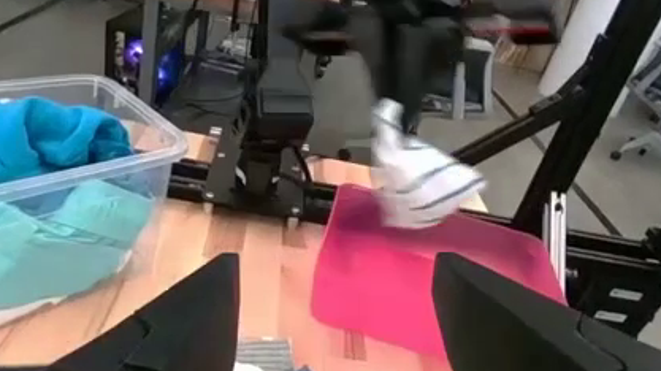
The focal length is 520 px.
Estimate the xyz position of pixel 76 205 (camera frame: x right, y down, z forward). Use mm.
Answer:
(-210, 16, 410)

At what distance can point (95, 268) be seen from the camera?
1.509ft

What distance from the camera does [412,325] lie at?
507 mm

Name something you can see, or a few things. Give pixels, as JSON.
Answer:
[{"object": "small white cloth", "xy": [424, 183]}]

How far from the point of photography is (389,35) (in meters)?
0.35

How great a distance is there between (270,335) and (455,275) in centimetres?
41.7

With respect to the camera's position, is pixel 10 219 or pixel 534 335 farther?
pixel 10 219

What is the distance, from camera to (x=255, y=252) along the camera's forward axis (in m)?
0.59

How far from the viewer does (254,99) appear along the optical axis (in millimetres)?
574

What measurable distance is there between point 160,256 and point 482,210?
1.567 feet

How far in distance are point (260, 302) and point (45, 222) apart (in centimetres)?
22.0

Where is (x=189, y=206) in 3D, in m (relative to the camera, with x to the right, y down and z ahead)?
(-0.176, 0.027, 0.630)

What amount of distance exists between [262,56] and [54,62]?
113.49 inches

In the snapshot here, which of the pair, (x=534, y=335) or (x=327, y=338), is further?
(x=327, y=338)

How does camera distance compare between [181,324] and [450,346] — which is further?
[450,346]

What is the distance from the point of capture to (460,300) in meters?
0.09

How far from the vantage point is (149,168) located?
43.7cm

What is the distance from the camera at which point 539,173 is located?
0.67 meters
